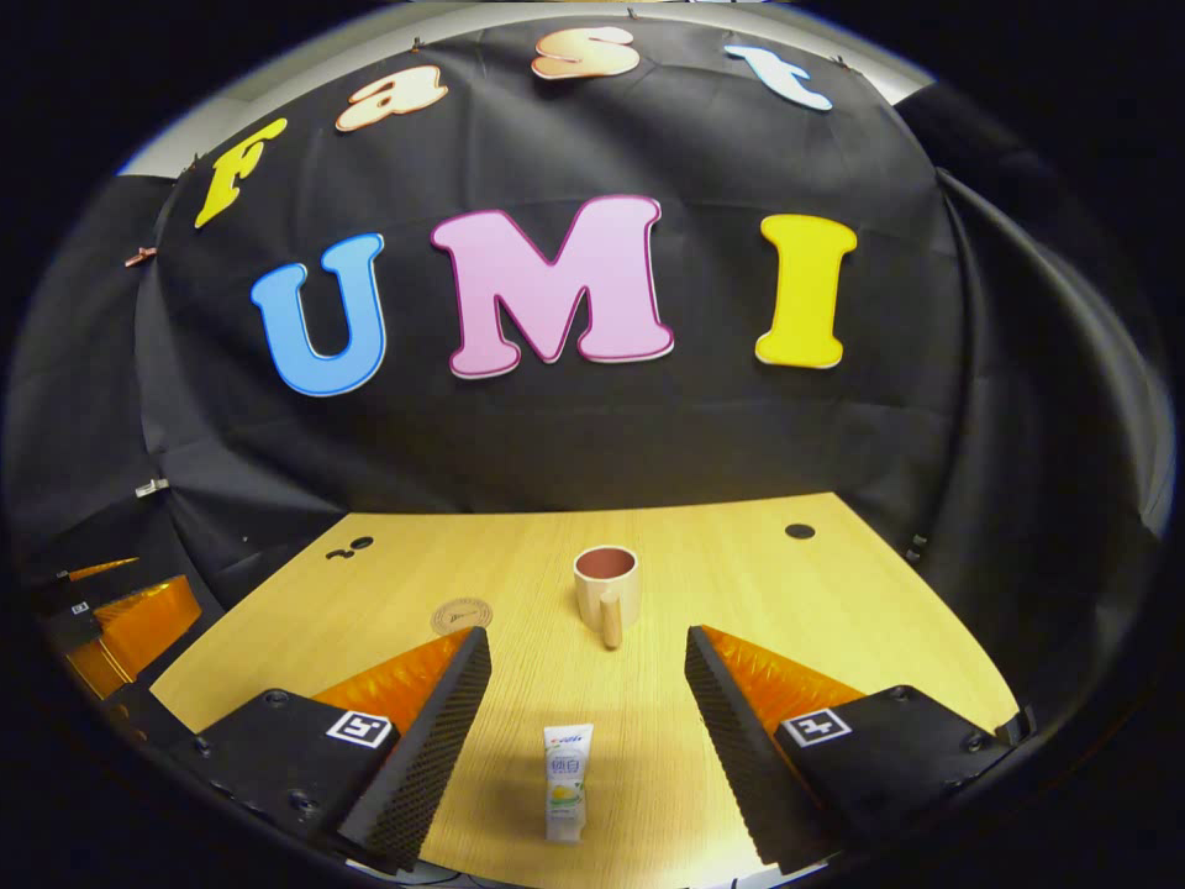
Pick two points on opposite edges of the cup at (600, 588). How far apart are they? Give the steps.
Real span ~ 7.4 cm
Edges: (575, 588), (638, 588)
Span in the image = 638 - 575 = 63 px
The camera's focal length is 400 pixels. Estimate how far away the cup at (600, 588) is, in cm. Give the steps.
Distance from the camera = focal length * real span / span in the image = 400 * 7.4 / 63 = 47.0 cm
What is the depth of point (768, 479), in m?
0.706
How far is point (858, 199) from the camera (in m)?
0.431
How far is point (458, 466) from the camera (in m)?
0.736
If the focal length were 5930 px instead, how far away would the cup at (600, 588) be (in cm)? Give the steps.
Distance from the camera = focal length * real span / span in the image = 5930 * 7.4 / 63 = 696.5 cm
